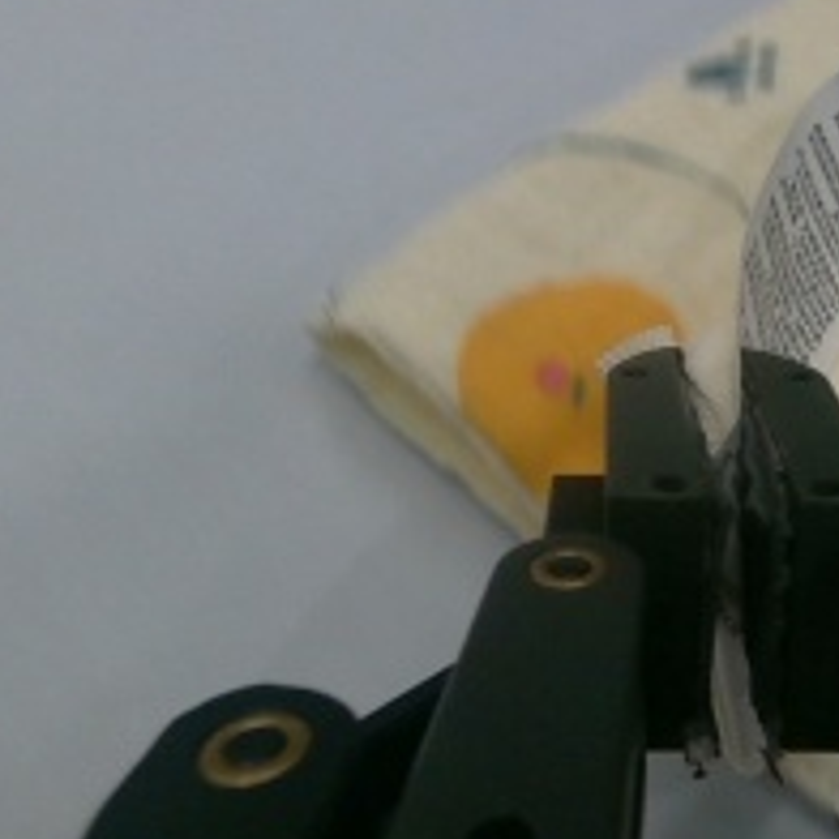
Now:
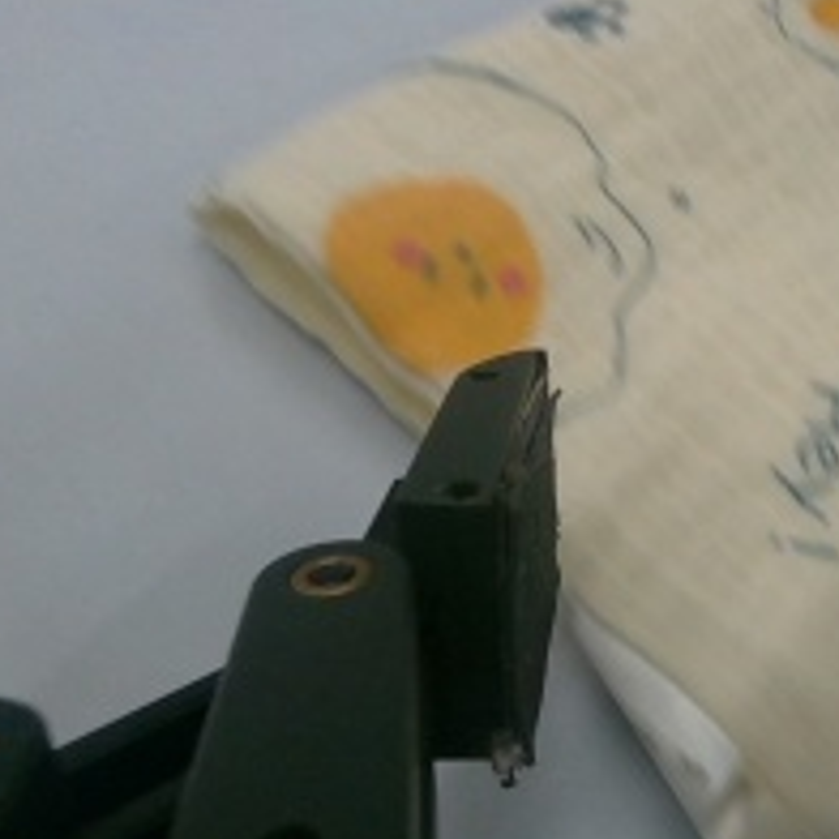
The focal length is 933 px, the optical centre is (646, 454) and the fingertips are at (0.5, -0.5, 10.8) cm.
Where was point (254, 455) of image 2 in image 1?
[385, 603]
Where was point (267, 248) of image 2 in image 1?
[393, 378]
